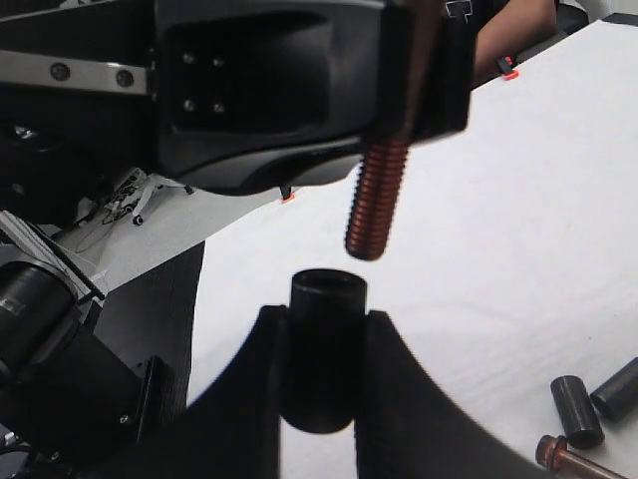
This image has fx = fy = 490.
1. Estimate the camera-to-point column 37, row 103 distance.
approx. 0.110 m
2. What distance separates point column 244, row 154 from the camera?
approx. 0.104 m
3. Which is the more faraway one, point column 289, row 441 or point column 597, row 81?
point column 597, row 81
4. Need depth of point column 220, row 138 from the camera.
approx. 0.104 m
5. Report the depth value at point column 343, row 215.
approx. 0.565 m
